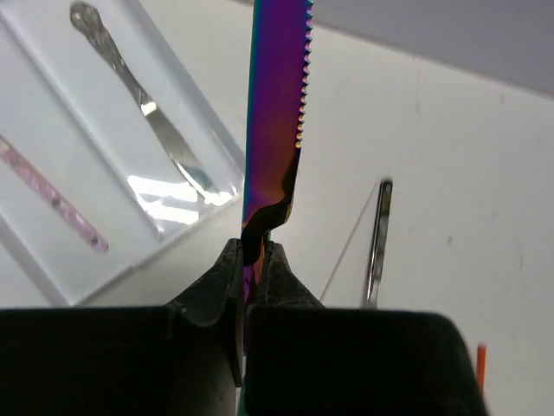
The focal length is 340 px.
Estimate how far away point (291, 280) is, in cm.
9.8
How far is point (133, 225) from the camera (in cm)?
31.4
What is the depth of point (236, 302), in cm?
8.7
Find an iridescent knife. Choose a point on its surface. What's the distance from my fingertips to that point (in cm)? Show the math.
Where the fingertips would meet: at (258, 249), depth ~ 14.9 cm
Iridescent knife: at (281, 28), depth ~ 10.2 cm
Ahead = object depth - fingertip depth = 10.2 - 14.9 = -4.7 cm
Right of the fingertips ~ 0.9 cm
Down from the fingertips ~ -7.2 cm
Total distance = sqrt(ahead**2 + right**2 + down**2) = sqrt((-4.7)**2 + 0.9**2 + (-7.2)**2) = 8.6 cm
